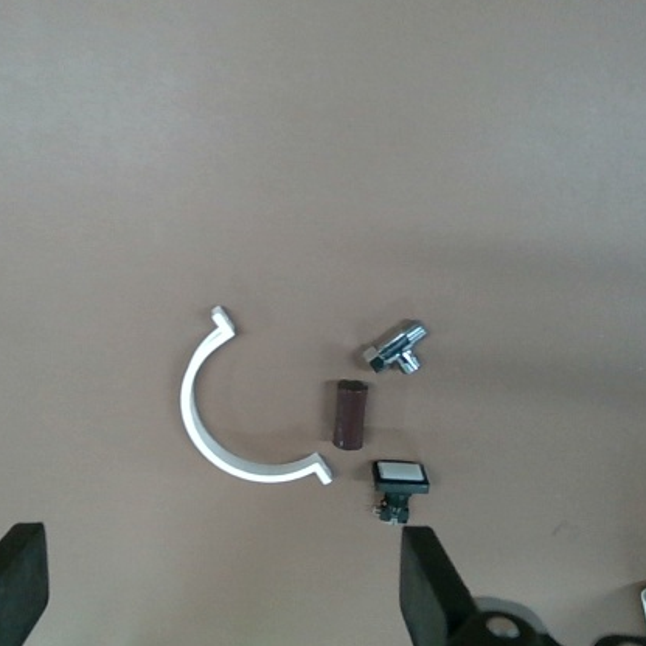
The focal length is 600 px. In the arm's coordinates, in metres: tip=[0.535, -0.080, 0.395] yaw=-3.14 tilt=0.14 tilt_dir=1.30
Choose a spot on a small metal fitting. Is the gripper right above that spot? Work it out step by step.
Small metal fitting: at (388, 353)
Spot straight below the gripper: (266, 301)
Offset right in the picture ≈ 0.111 m
Offset up in the picture ≈ -0.047 m
Picture right, in the arm's axes = (cos(yaw), sin(yaw)) = (cos(-3.14), sin(-3.14)) = (-1.000, -0.002)
Picture up, in the arm's axes = (-sin(yaw), cos(yaw)) = (0.002, -1.000)
Move = offset right · picture right + offset up · picture up = 0.111 · (-1.000, -0.002) + (-0.047) · (0.002, -1.000) = (-0.111, 0.047) m
Goal = tip + move = (0.535, -0.080) + (-0.111, 0.047) = (0.424, -0.033) m
Length of the move = √((-0.111)² + 0.047²) = 0.121 m
Lined up (within 0.02 m)? 0.121 ≥ 0.02, so no
